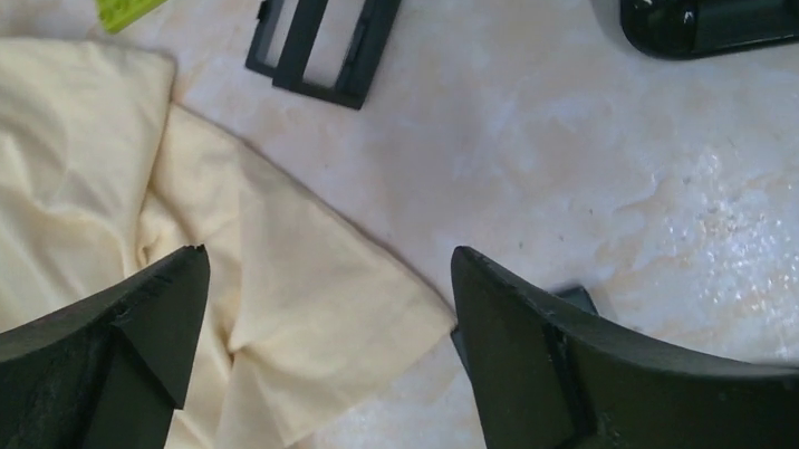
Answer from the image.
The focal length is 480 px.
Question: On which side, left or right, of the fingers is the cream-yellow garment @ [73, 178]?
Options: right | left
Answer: left

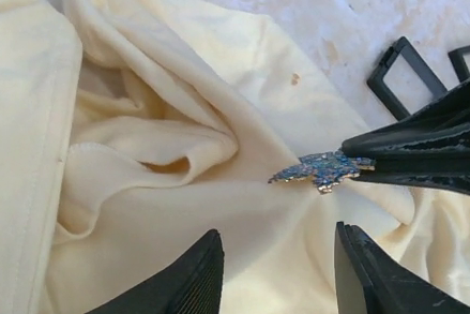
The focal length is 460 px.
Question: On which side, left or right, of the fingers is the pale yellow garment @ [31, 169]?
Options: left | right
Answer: left

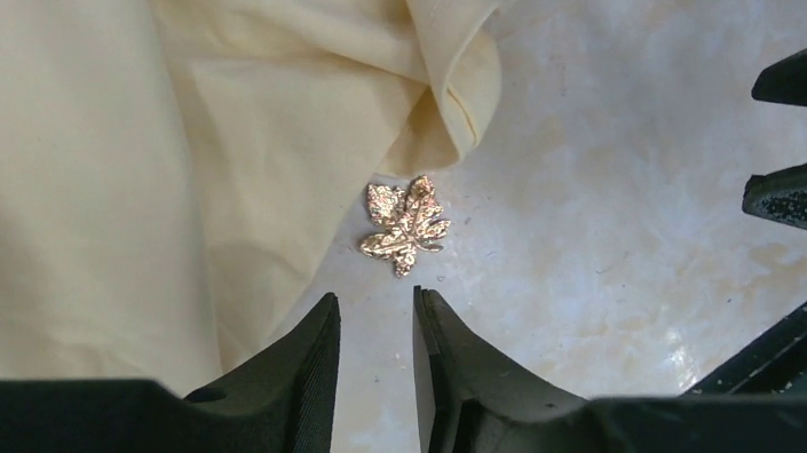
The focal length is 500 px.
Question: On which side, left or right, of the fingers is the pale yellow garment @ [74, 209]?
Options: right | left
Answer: left

